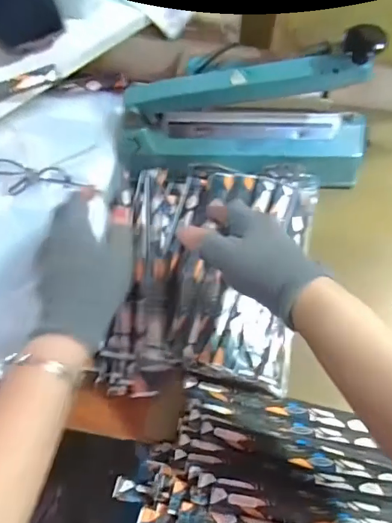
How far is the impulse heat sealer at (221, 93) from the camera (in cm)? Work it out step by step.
Edges: (124, 97), (365, 117)
True size ≈ 28.0 cm
Size in the image = √((365 − 124)² + (117 − 97)²) = 242 px
Focal length ≈ 420 px
Distance from the camera = focal length × true size ÷ size in the image = 420 × 28.0 ÷ 242 = 48.6 cm
